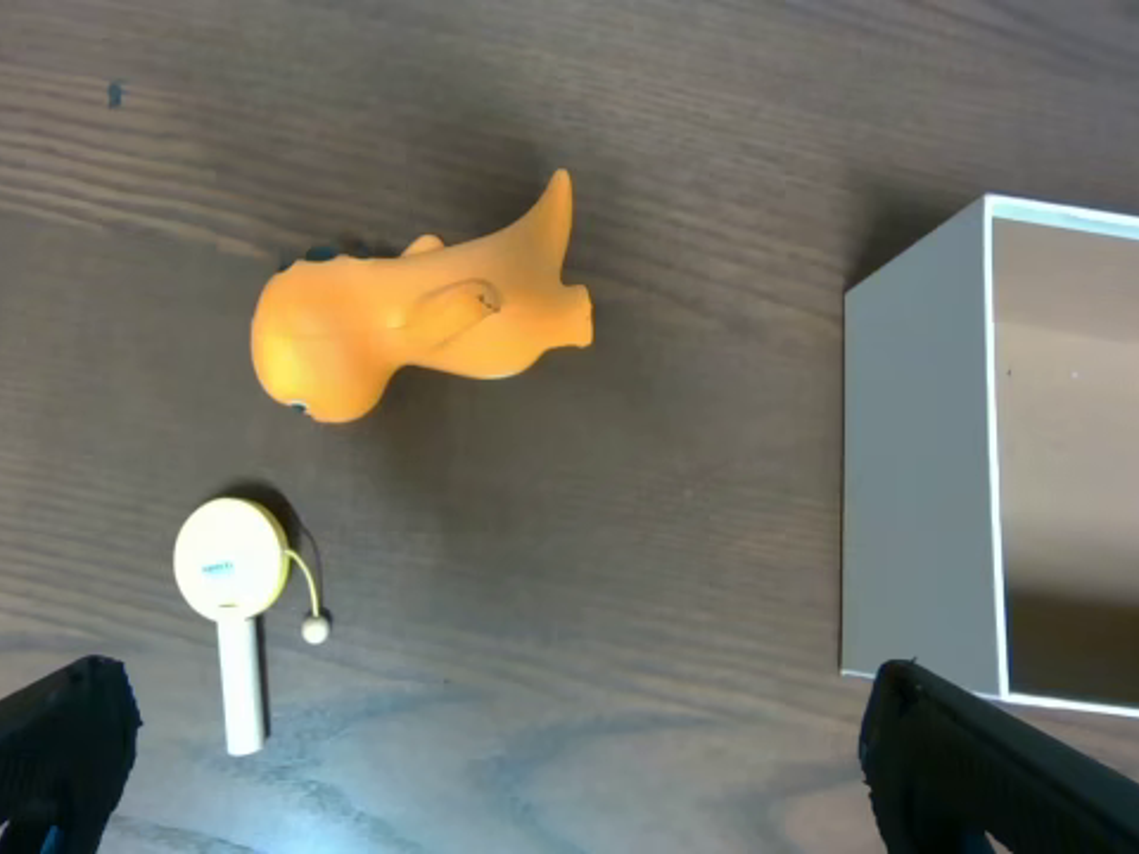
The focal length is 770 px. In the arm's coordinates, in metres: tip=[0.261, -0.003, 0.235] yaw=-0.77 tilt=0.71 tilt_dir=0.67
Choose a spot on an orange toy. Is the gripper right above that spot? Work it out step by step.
Orange toy: at (459, 309)
Where the gripper would land: (421, 642)
Gap right in the image ~ 0.008 m
Gap up in the image ~ 0.122 m
Image right, in the arm's axes = (cos(yaw), sin(yaw)) = (cos(-0.77), sin(-0.77)) = (0.718, -0.696)
Image up, in the arm's axes = (-sin(yaw), cos(yaw)) = (0.696, 0.718)
Move = gap right * image right + gap up * image up = 0.008 * (0.718, -0.696) + 0.122 * (0.696, 0.718) = (0.091, 0.082) m
Target = tip + move = (0.261, -0.003) + (0.091, 0.082) = (0.352, 0.079) m
Distance to move = sqrt(0.091**2 + 0.082**2) = 0.122 m
Lined up (within 0.02 m)? 0.122 >= 0.02, so no
